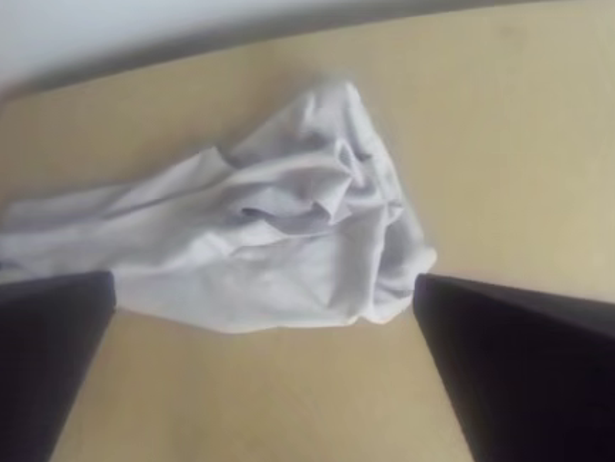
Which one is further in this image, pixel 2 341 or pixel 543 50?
pixel 543 50

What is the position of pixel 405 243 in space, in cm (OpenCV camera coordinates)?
(8.5, 1.2, 42.0)

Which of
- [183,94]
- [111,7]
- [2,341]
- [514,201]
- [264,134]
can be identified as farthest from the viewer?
[111,7]

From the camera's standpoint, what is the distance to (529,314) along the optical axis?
0.069 metres

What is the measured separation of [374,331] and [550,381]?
37.3 centimetres

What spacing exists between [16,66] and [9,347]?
1094 millimetres

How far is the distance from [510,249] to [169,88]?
0.483 meters

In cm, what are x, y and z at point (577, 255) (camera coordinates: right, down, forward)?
(23.4, 2.8, 37.9)

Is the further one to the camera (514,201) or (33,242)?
(33,242)

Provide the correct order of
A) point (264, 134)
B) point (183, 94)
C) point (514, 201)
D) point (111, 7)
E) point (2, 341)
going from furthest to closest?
point (111, 7), point (183, 94), point (264, 134), point (514, 201), point (2, 341)

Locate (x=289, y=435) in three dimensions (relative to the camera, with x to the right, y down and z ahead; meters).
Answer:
(-0.014, 0.192, 0.428)

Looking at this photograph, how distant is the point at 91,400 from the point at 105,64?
65.4 cm

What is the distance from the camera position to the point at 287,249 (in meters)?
0.445

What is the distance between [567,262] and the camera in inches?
14.99

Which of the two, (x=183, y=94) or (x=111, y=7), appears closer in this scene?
(x=183, y=94)

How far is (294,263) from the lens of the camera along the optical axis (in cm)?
44.3

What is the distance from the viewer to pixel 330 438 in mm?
414

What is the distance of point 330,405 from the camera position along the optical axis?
1.391 feet

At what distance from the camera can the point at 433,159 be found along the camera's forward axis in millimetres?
458

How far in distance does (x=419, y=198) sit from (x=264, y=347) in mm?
204

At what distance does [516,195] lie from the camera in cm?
41.6

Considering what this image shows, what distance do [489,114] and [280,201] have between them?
223 millimetres

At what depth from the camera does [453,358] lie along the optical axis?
0.308ft
